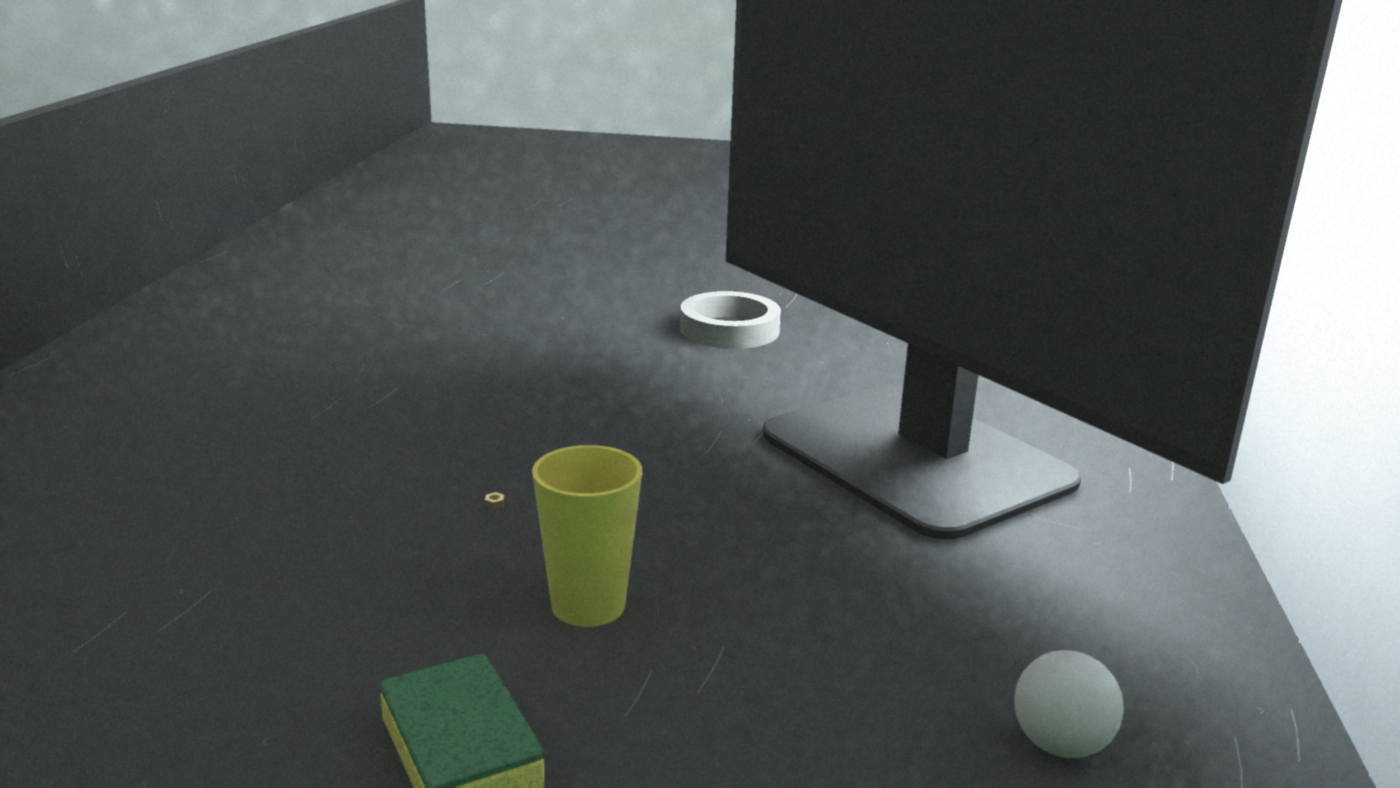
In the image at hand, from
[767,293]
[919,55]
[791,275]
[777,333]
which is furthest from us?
[767,293]

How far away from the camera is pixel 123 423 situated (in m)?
1.009

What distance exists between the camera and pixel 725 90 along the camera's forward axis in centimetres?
391.6

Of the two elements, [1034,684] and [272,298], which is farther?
[272,298]

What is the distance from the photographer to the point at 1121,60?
0.757 meters

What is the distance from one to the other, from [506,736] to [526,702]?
66 mm

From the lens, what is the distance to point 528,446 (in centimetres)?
99.3

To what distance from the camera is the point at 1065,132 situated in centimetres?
80.2

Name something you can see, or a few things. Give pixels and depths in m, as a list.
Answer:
- ball (1069, 704): 0.640 m

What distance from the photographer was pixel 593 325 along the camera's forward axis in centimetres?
124.8

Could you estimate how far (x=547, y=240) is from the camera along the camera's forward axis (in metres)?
1.510

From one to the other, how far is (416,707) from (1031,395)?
477 mm

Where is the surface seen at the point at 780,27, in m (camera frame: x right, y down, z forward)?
(0.066, -0.302, 1.009)

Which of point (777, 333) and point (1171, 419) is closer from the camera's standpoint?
point (1171, 419)

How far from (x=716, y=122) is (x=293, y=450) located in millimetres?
3141

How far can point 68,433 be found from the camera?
0.989 meters

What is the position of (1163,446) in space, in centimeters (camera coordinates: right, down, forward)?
(30.0, 3.4, 79.3)

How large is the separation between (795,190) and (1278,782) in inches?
23.07
